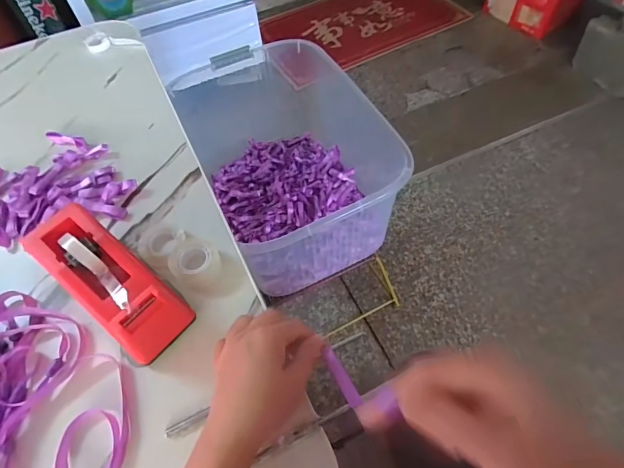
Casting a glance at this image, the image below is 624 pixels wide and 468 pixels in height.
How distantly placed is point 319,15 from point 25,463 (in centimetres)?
218.1

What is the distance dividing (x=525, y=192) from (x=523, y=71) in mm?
699

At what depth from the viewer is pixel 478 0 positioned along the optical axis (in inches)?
88.76

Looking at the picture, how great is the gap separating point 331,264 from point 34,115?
1.767ft

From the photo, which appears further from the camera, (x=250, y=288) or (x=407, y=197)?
(x=407, y=197)

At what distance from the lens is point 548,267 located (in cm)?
121.7

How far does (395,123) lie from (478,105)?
13.05 inches

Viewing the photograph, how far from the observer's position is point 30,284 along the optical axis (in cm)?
41.3

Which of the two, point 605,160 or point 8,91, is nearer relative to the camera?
point 8,91

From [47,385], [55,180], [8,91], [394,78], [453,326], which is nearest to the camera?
[47,385]

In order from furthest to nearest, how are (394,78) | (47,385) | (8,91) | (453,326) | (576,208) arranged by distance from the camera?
(394,78), (576,208), (453,326), (8,91), (47,385)

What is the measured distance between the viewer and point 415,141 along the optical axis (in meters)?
1.548

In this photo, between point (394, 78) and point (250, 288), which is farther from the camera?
point (394, 78)

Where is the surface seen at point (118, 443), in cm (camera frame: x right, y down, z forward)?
(-15.4, 16.6, 31.5)

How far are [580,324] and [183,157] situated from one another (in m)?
1.147

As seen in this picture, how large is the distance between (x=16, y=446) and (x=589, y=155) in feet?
5.722

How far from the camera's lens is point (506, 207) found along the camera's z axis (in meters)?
1.335

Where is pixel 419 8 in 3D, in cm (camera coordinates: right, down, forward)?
(57.1, -120.1, 211.7)

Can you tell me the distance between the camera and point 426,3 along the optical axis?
6.939 feet

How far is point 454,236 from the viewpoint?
4.196ft

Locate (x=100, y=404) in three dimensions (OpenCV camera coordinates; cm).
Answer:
(-18.0, 14.6, 33.8)

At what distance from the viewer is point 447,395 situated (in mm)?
198

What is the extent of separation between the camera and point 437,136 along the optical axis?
61.00 inches
